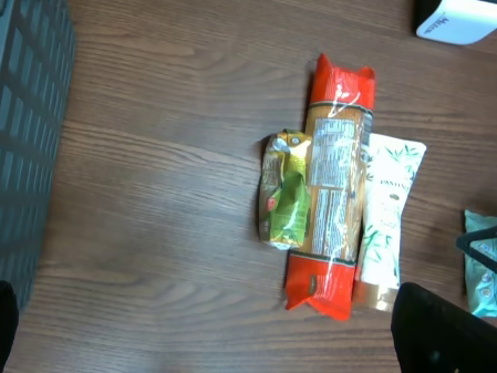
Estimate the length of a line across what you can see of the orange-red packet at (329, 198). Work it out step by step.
Real size ≈ 28.0 cm
Endpoints: (316, 308), (346, 70)
Size in pixels = √((346 - 316)² + (308 - 70)²) = 240 px
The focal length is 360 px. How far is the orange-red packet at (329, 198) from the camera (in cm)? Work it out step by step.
Depth = focal length × real size / size in pixels = 360 × 28.0 / 240 = 42.0 cm
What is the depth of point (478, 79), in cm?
49.0
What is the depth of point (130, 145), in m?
0.43
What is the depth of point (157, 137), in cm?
43.7
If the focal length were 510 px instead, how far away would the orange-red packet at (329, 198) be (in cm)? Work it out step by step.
Depth = focal length × real size / size in pixels = 510 × 28.0 / 240 = 59.5 cm
